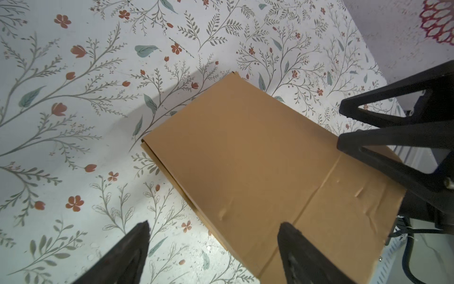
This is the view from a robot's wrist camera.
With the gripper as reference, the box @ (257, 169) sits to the right.
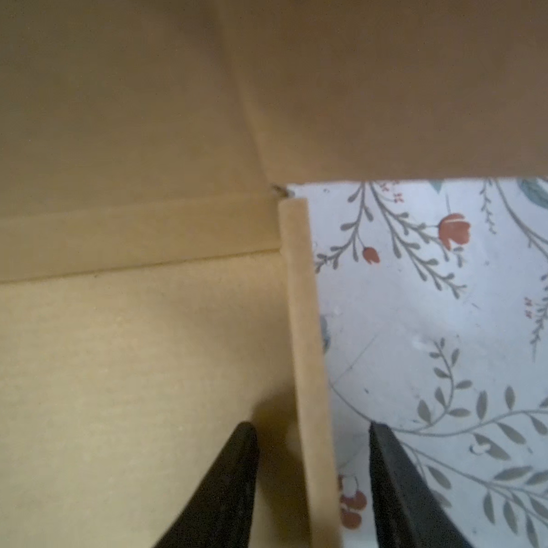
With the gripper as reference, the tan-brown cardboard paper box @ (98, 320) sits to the left.
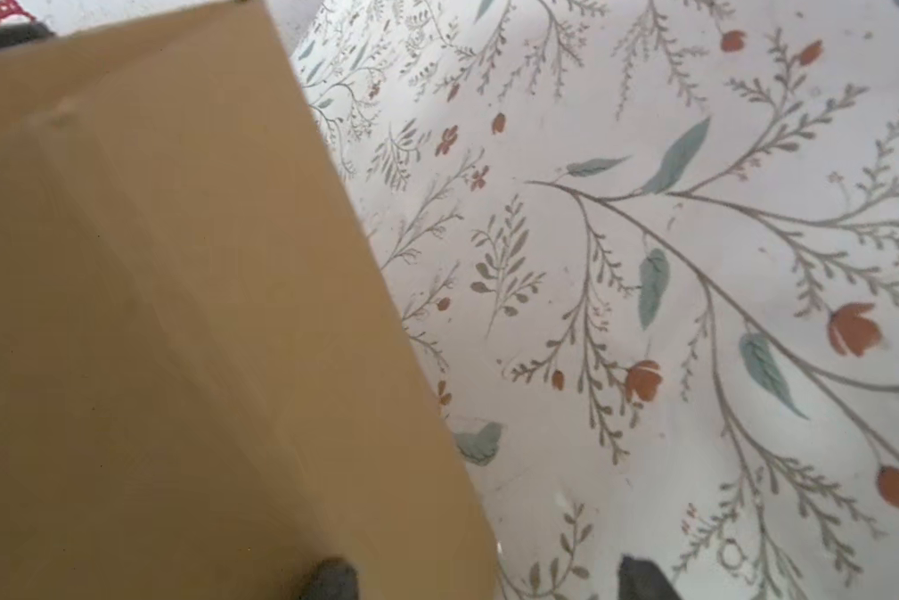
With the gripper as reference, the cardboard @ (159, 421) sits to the left.
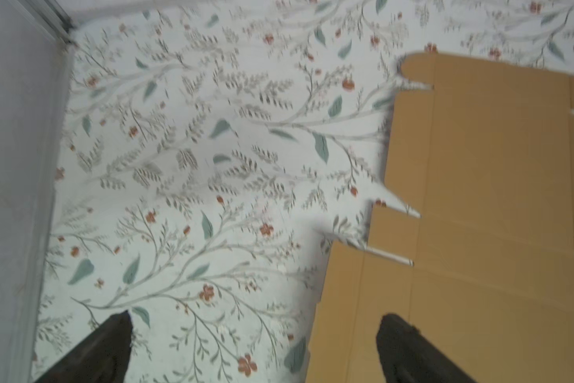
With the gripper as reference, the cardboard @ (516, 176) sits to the right.
